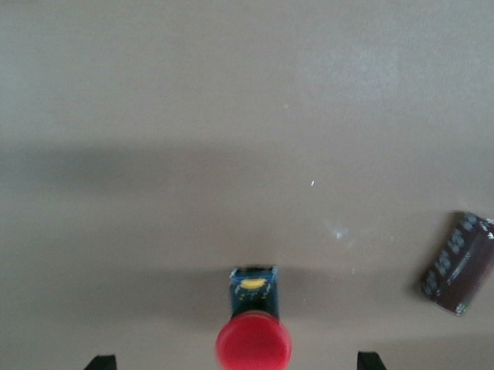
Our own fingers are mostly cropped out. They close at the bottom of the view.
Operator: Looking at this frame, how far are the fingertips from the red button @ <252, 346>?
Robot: approx. 4.2 centimetres
